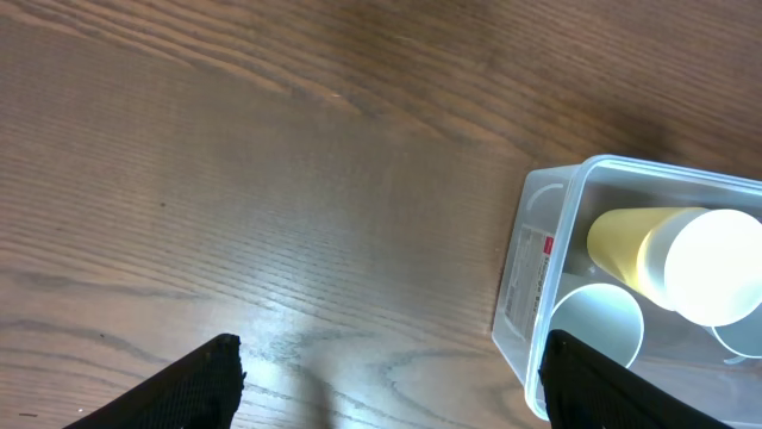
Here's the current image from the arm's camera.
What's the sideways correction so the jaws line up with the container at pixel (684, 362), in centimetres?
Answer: right by 30.2 cm
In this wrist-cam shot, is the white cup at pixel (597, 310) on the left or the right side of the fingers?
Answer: right
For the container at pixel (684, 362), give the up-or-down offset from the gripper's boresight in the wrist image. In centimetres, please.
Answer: down by 23.0 cm
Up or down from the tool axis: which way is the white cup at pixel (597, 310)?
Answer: down
